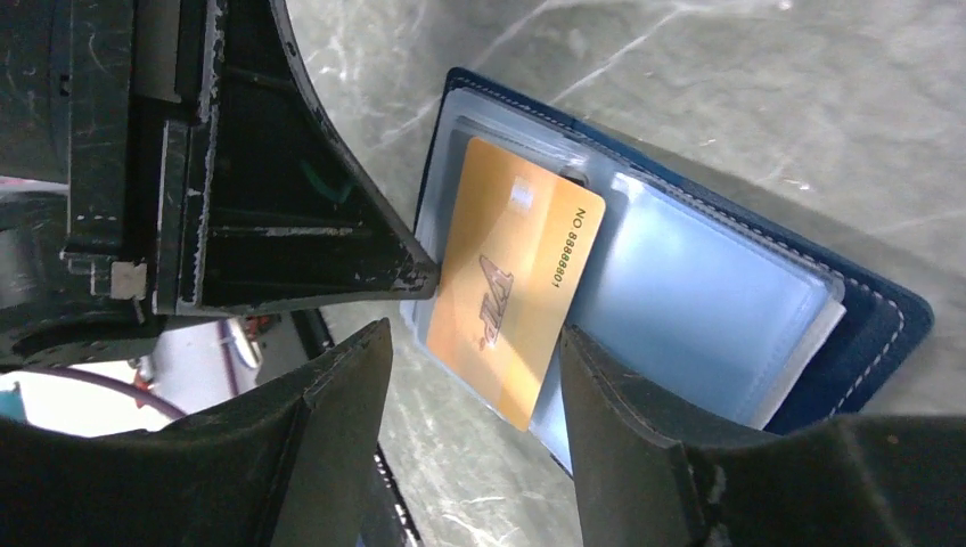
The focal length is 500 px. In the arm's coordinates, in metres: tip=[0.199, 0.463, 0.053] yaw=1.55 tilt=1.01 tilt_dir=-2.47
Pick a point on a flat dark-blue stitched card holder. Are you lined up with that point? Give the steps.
Flat dark-blue stitched card holder: at (870, 313)
Going straight down, the gripper lands at: (512, 323)
Gap right in the picture ≈ 0.090 m
Gap up in the picture ≈ 0.016 m
Picture right, in the arm's axes = (cos(yaw), sin(yaw)) = (cos(1.55), sin(1.55)) = (0.021, 1.000)
Picture up, in the arm's axes = (-sin(yaw), cos(yaw)) = (-1.000, 0.021)
Move = gap right × picture right + gap up × picture up = 0.090 × (0.021, 1.000) + 0.016 × (-1.000, 0.021) = (-0.014, 0.090) m
New position = tip + move = (0.199, 0.463) + (-0.014, 0.090) = (0.185, 0.553) m
Length of the move = √((-0.014)² + 0.090²) = 0.091 m
Lined up (within 0.02 m)? 0.091 ≥ 0.02, so no
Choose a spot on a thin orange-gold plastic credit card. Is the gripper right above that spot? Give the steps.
Thin orange-gold plastic credit card: at (513, 286)
Going straight down, the gripper lands at: (512, 323)
Gap right in the picture ≈ 0.001 m
Gap up in the picture ≈ 0.012 m
Picture right, in the arm's axes = (cos(yaw), sin(yaw)) = (cos(1.55), sin(1.55)) = (0.021, 1.000)
Picture up, in the arm's axes = (-sin(yaw), cos(yaw)) = (-1.000, 0.021)
Move = gap right × picture right + gap up × picture up = 0.001 × (0.021, 1.000) + 0.012 × (-1.000, 0.021) = (-0.012, 0.001) m
New position = tip + move = (0.199, 0.463) + (-0.012, 0.001) = (0.187, 0.464) m
Length of the move = √((-0.012)² + 0.001²) = 0.012 m
Lined up (within 0.02 m)? 0.012 < 0.02, so yes
